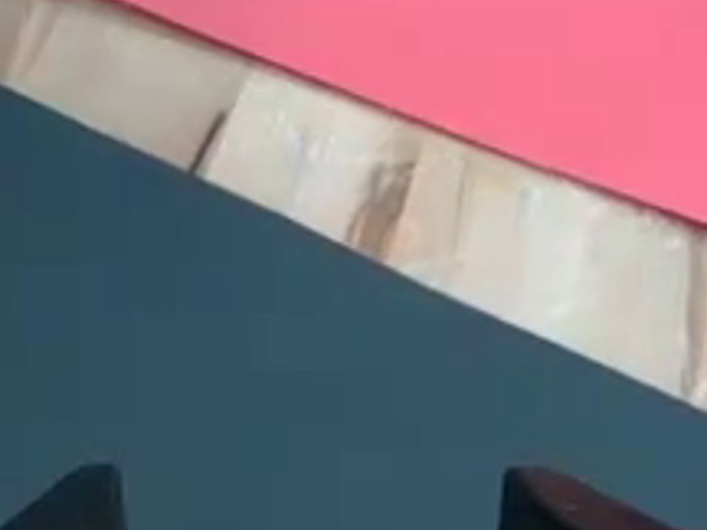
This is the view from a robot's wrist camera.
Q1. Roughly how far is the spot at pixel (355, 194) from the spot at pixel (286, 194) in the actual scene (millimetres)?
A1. 16 mm

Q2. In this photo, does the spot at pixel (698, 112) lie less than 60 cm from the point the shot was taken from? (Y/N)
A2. Y

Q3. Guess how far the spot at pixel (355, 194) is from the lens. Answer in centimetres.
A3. 24.0 cm

